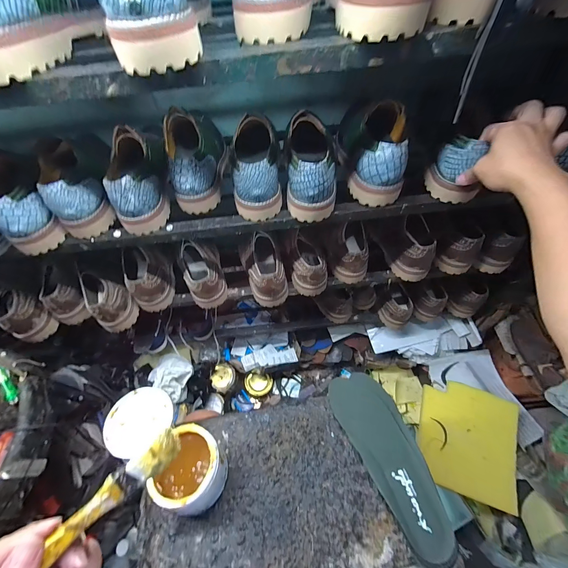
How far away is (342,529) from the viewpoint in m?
0.392

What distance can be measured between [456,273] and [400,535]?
523 mm

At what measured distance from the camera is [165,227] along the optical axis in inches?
18.99

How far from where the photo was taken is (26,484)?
462 millimetres

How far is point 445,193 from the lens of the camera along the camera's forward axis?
0.454 meters

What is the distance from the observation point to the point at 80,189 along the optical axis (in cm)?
43.0

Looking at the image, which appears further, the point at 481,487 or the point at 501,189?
the point at 481,487

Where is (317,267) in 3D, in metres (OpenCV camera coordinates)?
(0.072, -0.036, 0.571)

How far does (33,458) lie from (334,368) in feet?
2.741

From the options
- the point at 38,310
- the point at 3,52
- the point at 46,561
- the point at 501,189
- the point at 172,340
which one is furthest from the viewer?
the point at 172,340

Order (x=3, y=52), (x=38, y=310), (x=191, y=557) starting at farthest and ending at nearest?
(x=38, y=310), (x=191, y=557), (x=3, y=52)

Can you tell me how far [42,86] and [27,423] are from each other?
54.2 cm

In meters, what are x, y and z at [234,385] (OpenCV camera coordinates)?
(-0.181, 0.367, 0.958)

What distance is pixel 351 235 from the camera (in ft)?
2.282

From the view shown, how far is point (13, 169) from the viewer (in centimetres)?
46.7

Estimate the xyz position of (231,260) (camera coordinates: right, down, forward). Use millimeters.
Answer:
(-147, -64, 738)

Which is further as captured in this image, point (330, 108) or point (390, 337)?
point (390, 337)

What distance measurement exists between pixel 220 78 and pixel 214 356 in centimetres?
80.3

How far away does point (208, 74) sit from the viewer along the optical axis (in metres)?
0.291

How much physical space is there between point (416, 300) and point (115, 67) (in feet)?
2.670

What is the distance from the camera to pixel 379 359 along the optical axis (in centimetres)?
94.9

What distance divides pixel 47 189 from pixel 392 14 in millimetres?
500

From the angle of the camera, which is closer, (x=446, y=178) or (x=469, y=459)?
(x=446, y=178)
